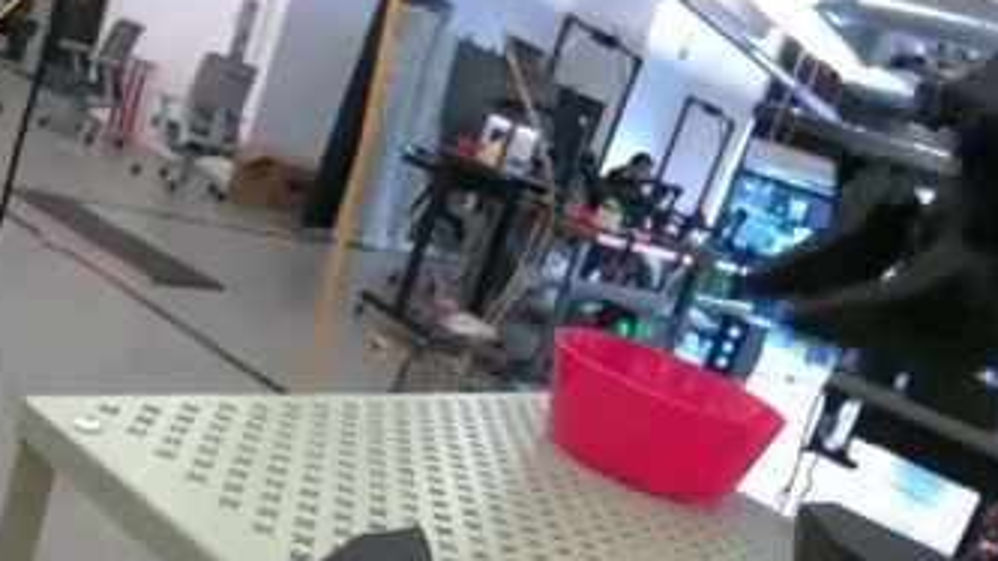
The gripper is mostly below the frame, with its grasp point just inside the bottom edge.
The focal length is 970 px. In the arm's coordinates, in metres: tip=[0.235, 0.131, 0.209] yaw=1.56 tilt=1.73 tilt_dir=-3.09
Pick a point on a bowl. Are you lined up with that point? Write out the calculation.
Bowl: at (663, 406)
Where the gripper would land if lowered straight down: below the picture
Offset right in the picture ≈ 0.068 m
Offset up in the picture ≈ 0.309 m
Picture right, in the arm's axes = (cos(yaw), sin(yaw)) = (cos(1.56), sin(1.56)) = (0.011, 1.000)
Picture up, in the arm's axes = (-sin(yaw), cos(yaw)) = (-1.000, 0.011)
Move = offset right · picture right + offset up · picture up = 0.068 · (0.011, 1.000) + 0.309 · (-1.000, 0.011) = (-0.308, 0.071) m
Goal = tip + move = (0.235, 0.131) + (-0.308, 0.071) = (-0.073, 0.202) m
Distance to move = √((-0.308)² + 0.071²) = 0.316 m
Lined up (within 0.02 m)? 0.316 ≥ 0.02, so no
